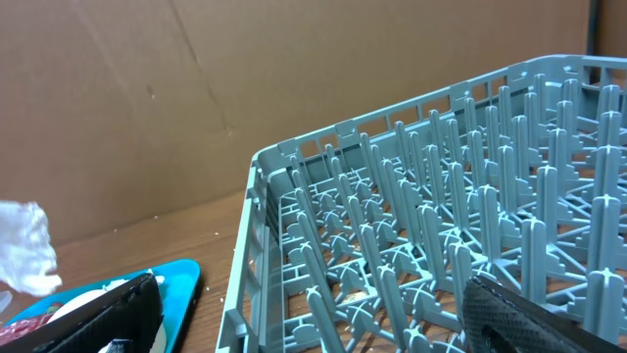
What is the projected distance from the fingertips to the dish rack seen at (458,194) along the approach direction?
8.5 in.
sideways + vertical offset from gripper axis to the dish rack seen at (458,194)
5.9 in to the right, 3.2 in down.
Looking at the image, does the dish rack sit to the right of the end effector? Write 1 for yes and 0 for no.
1
